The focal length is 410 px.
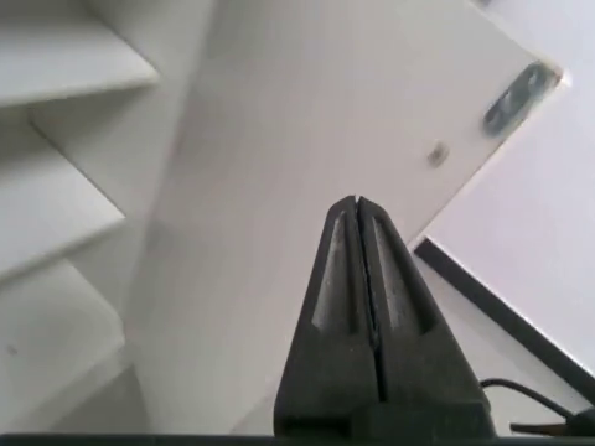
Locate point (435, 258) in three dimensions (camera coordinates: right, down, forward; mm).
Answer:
(489, 126, 1418)

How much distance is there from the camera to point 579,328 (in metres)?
1.29

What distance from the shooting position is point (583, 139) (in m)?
1.05

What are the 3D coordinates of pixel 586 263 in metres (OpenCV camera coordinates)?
(0.892, 0.124, 1.189)

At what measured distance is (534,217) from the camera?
1.20 m

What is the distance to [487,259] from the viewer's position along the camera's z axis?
1331 millimetres

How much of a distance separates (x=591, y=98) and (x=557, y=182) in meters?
0.24

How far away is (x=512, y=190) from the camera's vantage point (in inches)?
47.13

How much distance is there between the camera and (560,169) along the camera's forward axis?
3.647 ft

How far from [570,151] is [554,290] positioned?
0.47m

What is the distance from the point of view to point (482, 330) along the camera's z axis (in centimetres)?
139.1

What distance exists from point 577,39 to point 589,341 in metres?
0.96

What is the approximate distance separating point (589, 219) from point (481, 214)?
30.1 cm

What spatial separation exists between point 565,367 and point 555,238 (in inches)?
20.08

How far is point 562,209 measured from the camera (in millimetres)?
1156

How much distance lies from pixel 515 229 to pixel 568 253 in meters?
0.17

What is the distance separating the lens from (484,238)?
1.31 m

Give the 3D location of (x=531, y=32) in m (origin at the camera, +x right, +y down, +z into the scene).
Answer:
(0.597, -0.488, 1.001)
